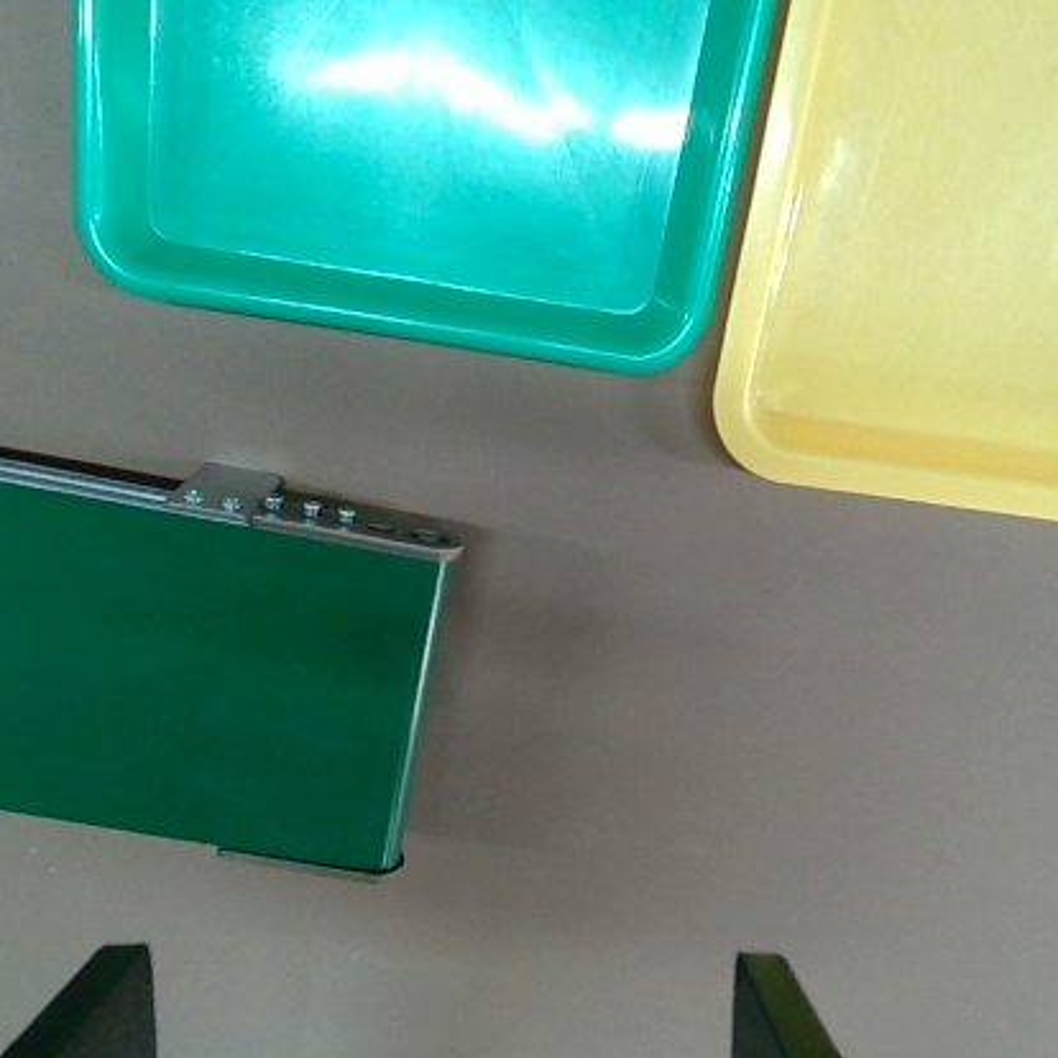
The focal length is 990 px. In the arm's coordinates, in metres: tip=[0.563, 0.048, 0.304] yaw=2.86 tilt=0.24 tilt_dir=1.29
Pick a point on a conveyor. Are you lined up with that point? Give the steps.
Conveyor: at (49, 640)
Where the gripper would land: (485, 516)
Offset right in the image ≈ -0.176 m
Offset up in the image ≈ -0.032 m
Image right, in the arm's axes = (cos(yaw), sin(yaw)) = (cos(2.86), sin(2.86)) = (-0.961, 0.278)
Image up, in the arm's axes = (-sin(yaw), cos(yaw)) = (-0.278, -0.961)
Move = offset right × image right + offset up × image up = -0.176 × (-0.961, 0.278) + (-0.032) × (-0.278, -0.961) = (0.178, -0.018) m
New position = tip + move = (0.563, 0.048) + (0.178, -0.018) = (0.741, 0.030) m
Length of the move = √(0.178² + (-0.018)²) = 0.179 m
Lined up (within 0.02 m)? 0.179 ≥ 0.02, so no
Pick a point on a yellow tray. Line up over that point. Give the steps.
Yellow tray: at (1020, 254)
Where the gripper would land: (485, 516)
Offset right in the image ≈ 0.224 m
Offset up in the image ≈ 0.112 m
Image right, in the arm's axes = (cos(yaw), sin(yaw)) = (cos(2.86), sin(2.86)) = (-0.961, 0.278)
Image up, in the arm's axes = (-sin(yaw), cos(yaw)) = (-0.278, -0.961)
Move = offset right × image right + offset up × image up = 0.224 × (-0.961, 0.278) + 0.112 × (-0.278, -0.961) = (-0.246, -0.045) m
New position = tip + move = (0.563, 0.048) + (-0.246, -0.045) = (0.317, 0.003) m
Length of the move = √((-0.246)² + (-0.045)²) = 0.250 m
Lined up before moving (within 0.02 m)? 0.250 ≥ 0.02, so no
